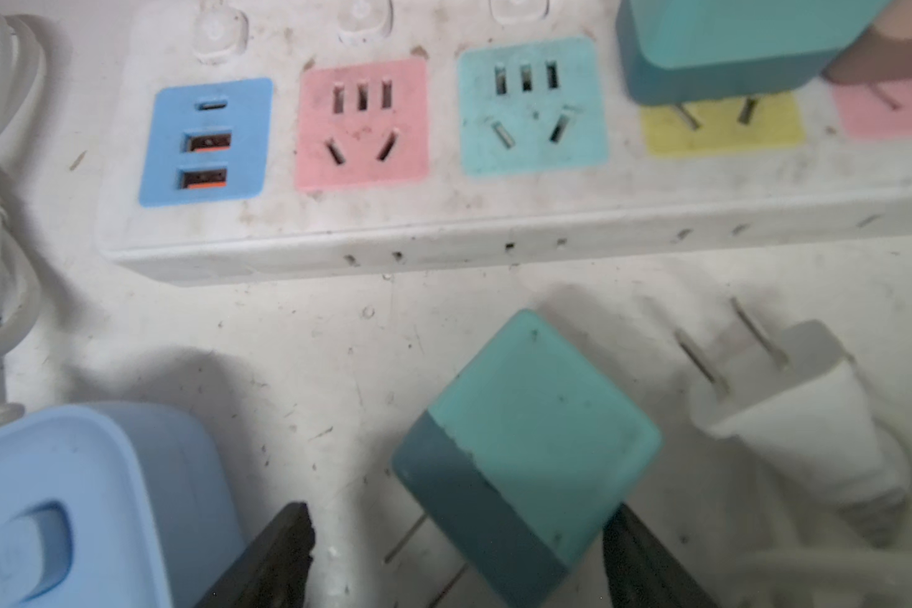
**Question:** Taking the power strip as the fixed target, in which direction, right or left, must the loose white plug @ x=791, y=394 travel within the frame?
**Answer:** left

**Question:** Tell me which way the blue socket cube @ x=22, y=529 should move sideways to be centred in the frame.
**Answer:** right

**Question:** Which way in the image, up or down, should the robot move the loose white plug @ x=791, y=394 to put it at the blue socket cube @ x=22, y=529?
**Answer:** down

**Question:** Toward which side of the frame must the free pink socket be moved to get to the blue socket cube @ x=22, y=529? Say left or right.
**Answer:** left

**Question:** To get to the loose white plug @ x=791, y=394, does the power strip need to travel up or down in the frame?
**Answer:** down

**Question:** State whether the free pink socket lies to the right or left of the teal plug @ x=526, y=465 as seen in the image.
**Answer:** left

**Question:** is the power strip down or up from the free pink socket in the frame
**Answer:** down

